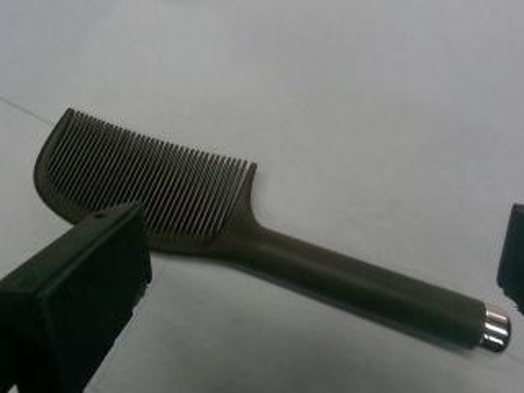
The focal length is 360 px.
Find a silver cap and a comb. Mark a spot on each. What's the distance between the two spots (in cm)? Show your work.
Silver cap: at (495, 338), depth ≈ 13.9 cm
Comb: at (105, 167), depth ≈ 16.9 cm
Offset across the image ≈ 18.2 cm
Depth offset = 16.9 − 13.9 = 3.0 cm
Distance = √(offset across the image² + depth offset²) = √(18.2² + 3.0²) = 18.4 cm
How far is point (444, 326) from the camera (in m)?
0.13
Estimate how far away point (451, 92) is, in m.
0.17
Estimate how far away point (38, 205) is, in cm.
17.1
